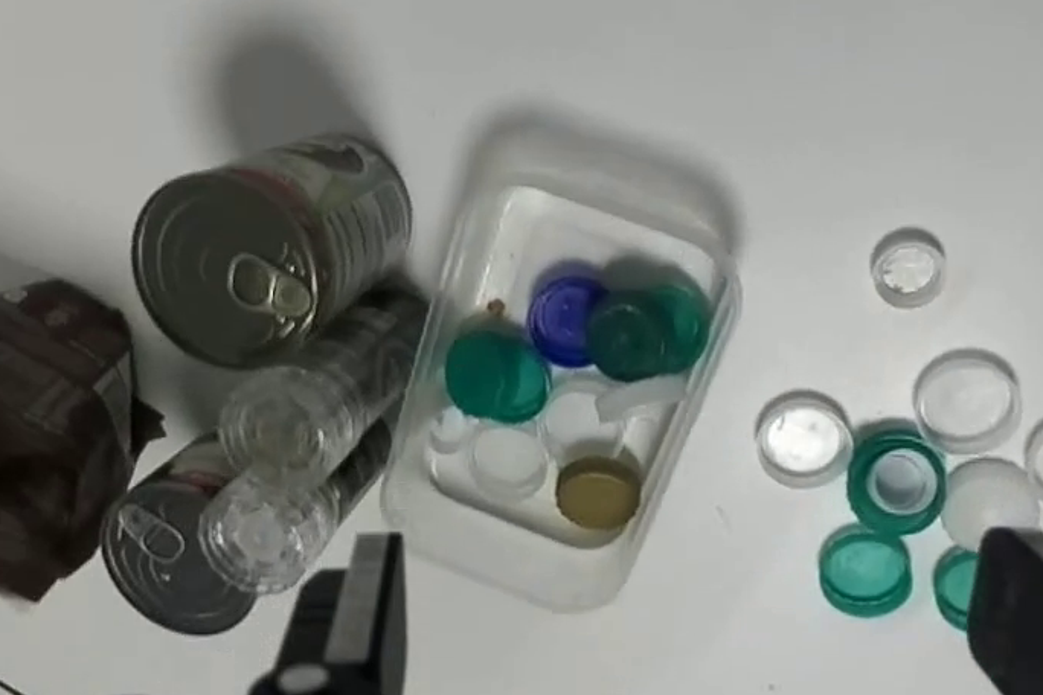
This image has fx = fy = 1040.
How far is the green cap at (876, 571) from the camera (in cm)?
44.1
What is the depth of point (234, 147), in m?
0.475
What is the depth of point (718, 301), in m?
0.442
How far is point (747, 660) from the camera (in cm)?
51.2
